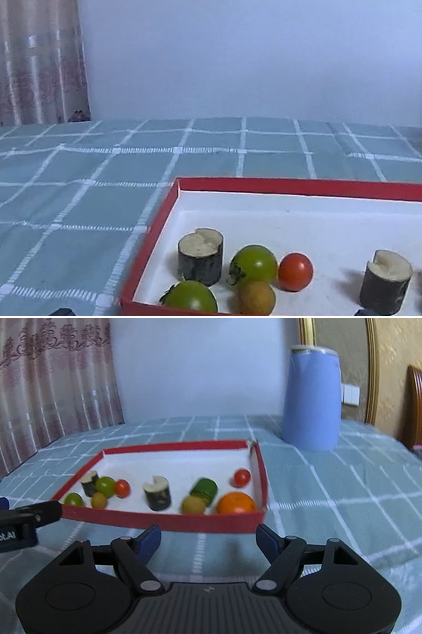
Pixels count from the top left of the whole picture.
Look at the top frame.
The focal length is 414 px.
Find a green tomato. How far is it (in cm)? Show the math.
Location: (190, 296)
Edges: (166, 292), (214, 298)
Apparent size = sqrt((214 - 166)^2 + (298 - 292)^2) = 48 px
Actual size: about 3.1 cm
Distance from the camera = focal length * actual size / apparent size = 414 * 3.1 / 48 = 26.7 cm
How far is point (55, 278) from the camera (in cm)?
31.9
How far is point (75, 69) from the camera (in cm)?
133.1
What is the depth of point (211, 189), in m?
0.408
